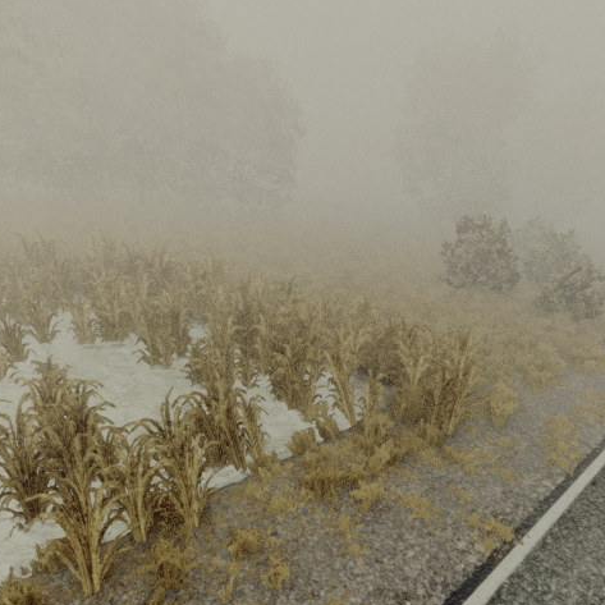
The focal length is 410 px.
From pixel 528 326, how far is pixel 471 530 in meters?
11.0

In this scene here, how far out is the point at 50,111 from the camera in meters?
26.4

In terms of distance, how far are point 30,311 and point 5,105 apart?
2300 cm

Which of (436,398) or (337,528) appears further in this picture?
(436,398)

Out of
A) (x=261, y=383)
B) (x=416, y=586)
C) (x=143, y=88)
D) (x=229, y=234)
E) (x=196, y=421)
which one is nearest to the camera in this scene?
(x=416, y=586)

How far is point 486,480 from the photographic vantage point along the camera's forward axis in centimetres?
674

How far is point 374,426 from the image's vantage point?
7406 mm

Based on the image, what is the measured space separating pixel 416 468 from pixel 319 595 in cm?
304

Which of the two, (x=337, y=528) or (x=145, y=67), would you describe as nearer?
(x=337, y=528)

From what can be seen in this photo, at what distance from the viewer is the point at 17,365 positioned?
9.70 metres

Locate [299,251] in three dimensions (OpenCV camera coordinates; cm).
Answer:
(-6, -265, 2268)

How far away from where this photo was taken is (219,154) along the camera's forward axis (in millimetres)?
31210

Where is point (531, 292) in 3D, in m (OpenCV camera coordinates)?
(11.96, -0.46, 20.73)

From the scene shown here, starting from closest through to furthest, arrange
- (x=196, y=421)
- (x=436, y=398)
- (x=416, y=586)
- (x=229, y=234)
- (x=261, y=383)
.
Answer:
(x=416, y=586)
(x=196, y=421)
(x=436, y=398)
(x=261, y=383)
(x=229, y=234)

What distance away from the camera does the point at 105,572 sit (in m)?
4.41

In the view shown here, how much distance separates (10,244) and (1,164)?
1067cm

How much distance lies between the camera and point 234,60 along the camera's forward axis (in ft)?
114

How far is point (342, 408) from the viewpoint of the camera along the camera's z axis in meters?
8.34

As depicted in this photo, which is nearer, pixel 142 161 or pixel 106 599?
pixel 106 599
